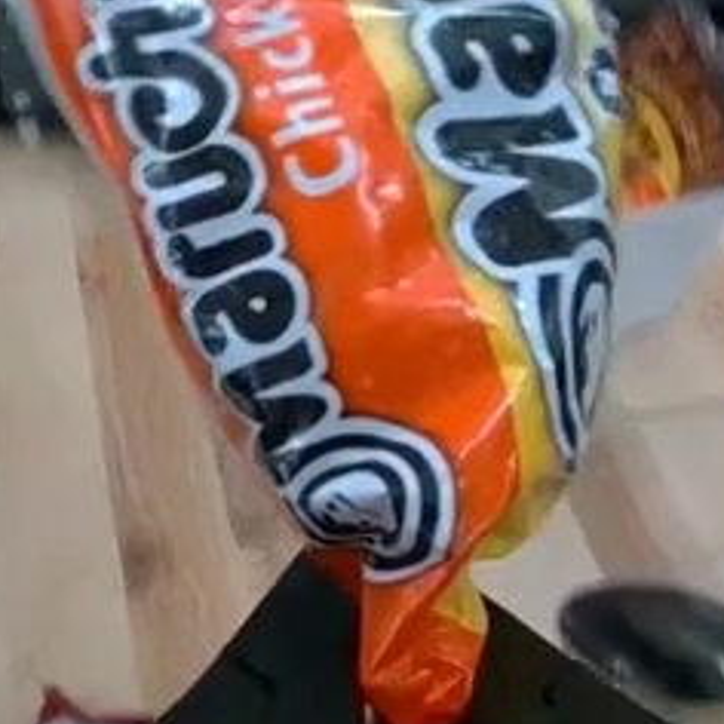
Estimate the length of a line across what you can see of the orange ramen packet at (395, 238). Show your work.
Physical span ~ 4.1 cm
Edges: (180, 339), (602, 142)
Apparent span = sqrt((602 - 180)**2 + (339 - 142)**2) = 466 px
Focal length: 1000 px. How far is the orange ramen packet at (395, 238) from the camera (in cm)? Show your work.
Distance from the camera = focal length * physical span / apparent span = 1000 * 4.1 / 466 = 8.8 cm
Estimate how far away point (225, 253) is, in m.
0.085
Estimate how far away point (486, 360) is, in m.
0.081
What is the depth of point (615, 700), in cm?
6.7
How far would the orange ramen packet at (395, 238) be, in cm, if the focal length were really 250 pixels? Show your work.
Distance from the camera = focal length * physical span / apparent span = 250 * 4.1 / 466 = 2.2 cm
